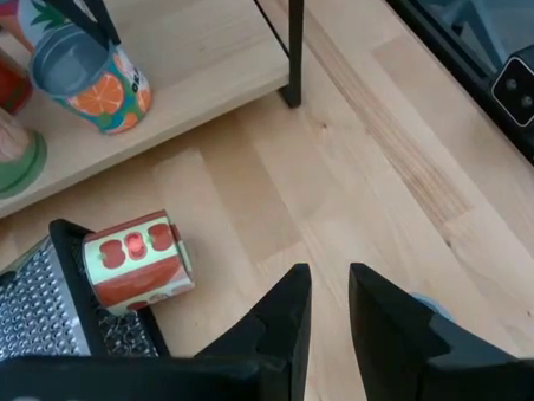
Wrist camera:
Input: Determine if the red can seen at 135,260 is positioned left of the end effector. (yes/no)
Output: Yes
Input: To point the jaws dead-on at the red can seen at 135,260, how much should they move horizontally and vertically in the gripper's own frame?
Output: Move the gripper 11.4 centimetres to the left and 6.1 centimetres down.
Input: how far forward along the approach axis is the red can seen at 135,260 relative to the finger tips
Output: Estimated 12.9 centimetres.
